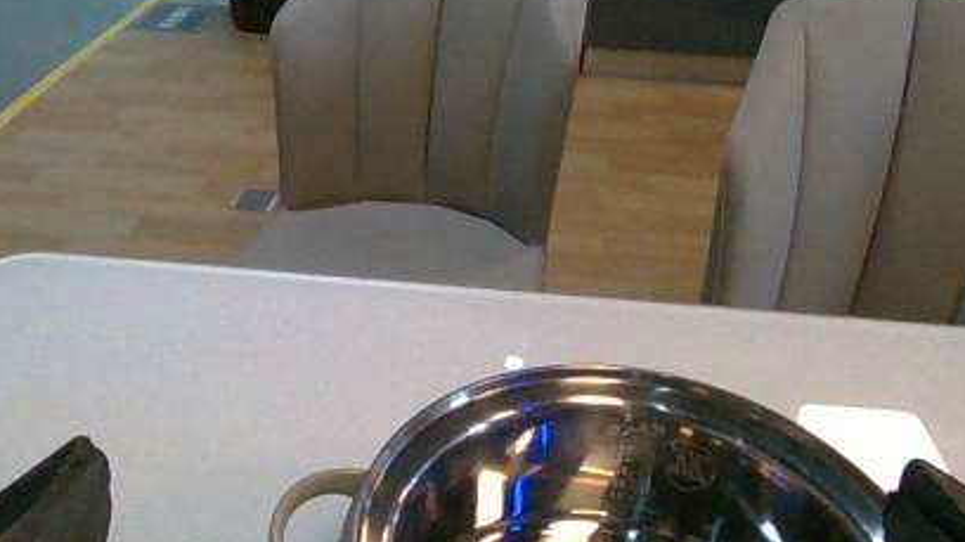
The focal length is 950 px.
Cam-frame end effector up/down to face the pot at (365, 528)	Down
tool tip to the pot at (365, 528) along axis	0.205 m
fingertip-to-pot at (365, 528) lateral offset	0.025 m to the left
